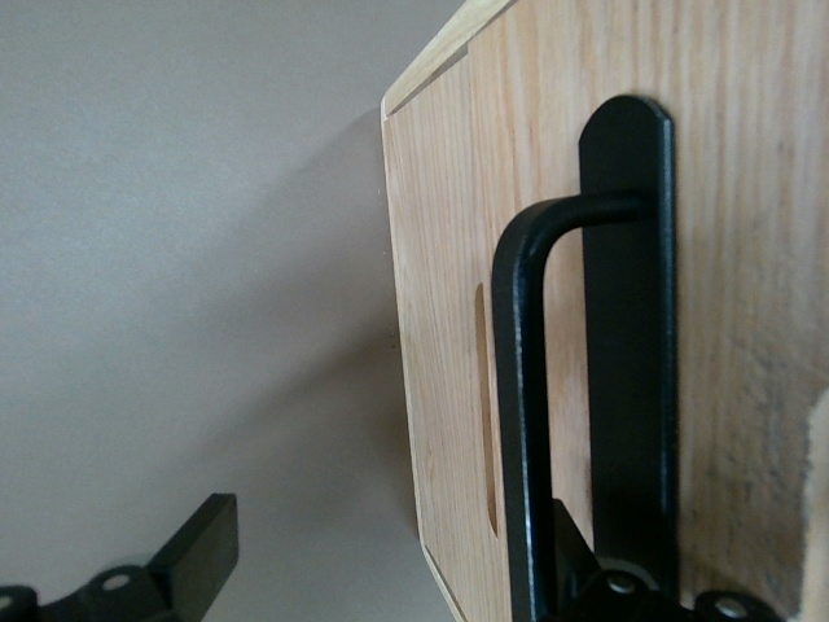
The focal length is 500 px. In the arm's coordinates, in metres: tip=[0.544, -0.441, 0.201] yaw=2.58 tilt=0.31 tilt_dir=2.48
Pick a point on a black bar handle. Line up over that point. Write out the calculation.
Black bar handle: pixel (521, 429)
Spot straight below the gripper: (312, 342)
Gap right in the image: about 0.016 m
Gap up in the image: about 0.040 m (measured in the arm's xy plane; from this camera angle, the point appears below the landing spot)
Image right, in the arm's axes = (cos(yaw), sin(yaw)) = (cos(2.58), sin(2.58)) = (-0.846, 0.533)
Image up, in the arm's axes = (-sin(yaw), cos(yaw)) = (-0.533, -0.846)
Move = gap right * image right + gap up * image up = 0.016 * (-0.846, 0.533) + 0.040 * (-0.533, -0.846) = (-0.035, -0.025) m
Target = tip + move = (0.544, -0.441) + (-0.035, -0.025) = (0.509, -0.466) m
Length of the move = sqrt((-0.035)^2 + (-0.025)^2) = 0.043 m
Lined up to begin with (within 0.02 m)? 0.043 >= 0.02, so no
